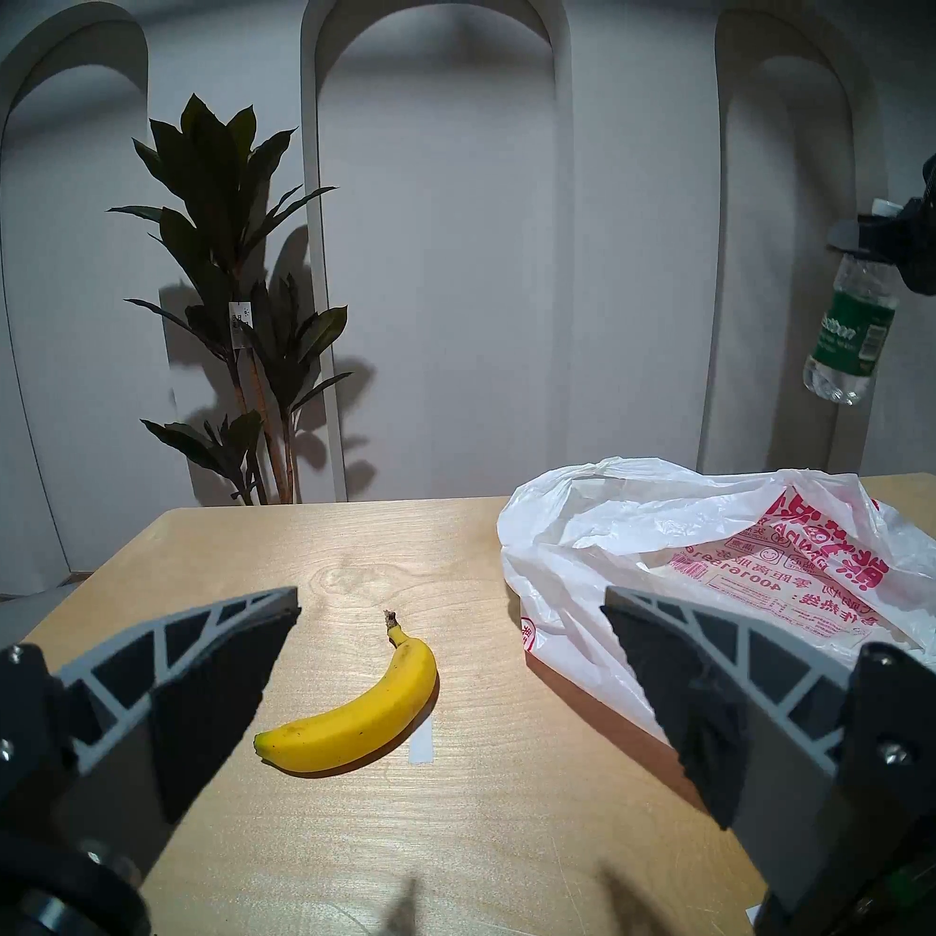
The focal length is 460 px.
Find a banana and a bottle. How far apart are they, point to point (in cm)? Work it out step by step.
Banana: at (332, 739), depth ≈ 24.2 cm
Bottle: at (839, 365), depth ≈ 36.6 cm
Offset across the image ≈ 47.8 cm
Depth offset = 36.6 - 24.2 = 12.4 cm
Total distance = √(offset across the image² + depth offset²) = √(47.8² + 12.4²) = 49.4 cm
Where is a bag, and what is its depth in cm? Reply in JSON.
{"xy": [789, 547], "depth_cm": 42.2}
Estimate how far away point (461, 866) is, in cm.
19.5
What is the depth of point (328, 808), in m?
0.225
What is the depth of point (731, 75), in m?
1.398
